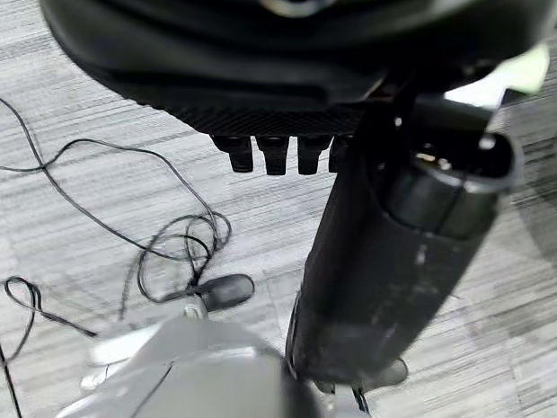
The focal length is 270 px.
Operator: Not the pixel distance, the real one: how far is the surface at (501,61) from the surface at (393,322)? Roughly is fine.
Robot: 5 centimetres
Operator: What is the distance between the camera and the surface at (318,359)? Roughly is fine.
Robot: 8 centimetres
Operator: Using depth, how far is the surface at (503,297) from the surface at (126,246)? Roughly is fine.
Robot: 86 centimetres
